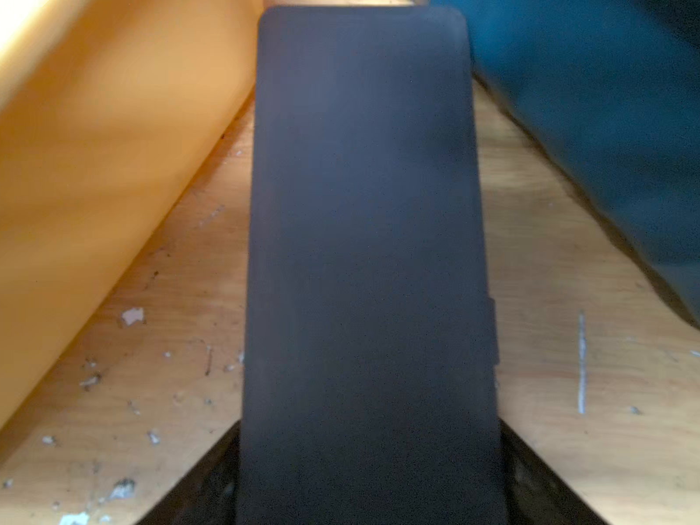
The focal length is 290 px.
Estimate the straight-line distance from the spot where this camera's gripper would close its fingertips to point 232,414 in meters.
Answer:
0.042

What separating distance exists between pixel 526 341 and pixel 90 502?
0.149 metres

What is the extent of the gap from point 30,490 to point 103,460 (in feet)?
0.075

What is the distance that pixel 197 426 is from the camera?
97 mm

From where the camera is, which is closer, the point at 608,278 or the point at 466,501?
the point at 466,501

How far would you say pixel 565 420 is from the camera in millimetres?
93

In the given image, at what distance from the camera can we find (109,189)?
7.7 cm

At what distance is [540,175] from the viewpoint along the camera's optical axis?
0.106 metres

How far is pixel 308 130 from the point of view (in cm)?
9.1

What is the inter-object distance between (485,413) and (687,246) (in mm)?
69

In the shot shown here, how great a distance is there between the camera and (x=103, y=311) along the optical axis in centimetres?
10.3

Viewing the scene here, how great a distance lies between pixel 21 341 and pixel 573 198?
0.175 meters

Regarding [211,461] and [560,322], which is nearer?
[211,461]

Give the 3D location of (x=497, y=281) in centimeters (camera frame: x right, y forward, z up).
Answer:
(5.2, 10.1, -0.6)

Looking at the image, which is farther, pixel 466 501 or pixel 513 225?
pixel 513 225

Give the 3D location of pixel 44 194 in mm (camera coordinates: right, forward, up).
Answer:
(-65, 66, 14)

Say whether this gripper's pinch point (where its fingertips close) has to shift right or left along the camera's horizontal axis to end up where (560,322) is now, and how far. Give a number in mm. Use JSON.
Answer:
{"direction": "right", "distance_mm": 69}

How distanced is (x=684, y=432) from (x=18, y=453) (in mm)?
217

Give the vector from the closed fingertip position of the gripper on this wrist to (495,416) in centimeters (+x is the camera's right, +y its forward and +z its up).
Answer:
(3.2, -2.4, 1.6)

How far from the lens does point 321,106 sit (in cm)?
9.3

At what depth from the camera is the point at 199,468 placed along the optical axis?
7.4 cm

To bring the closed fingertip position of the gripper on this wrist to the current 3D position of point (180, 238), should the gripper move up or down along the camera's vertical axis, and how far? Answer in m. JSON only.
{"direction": "up", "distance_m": 0.059}

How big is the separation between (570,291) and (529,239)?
0.86 inches

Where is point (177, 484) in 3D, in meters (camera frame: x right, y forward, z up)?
(-0.040, 0.069, -0.048)

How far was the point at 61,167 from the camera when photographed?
2.58 inches
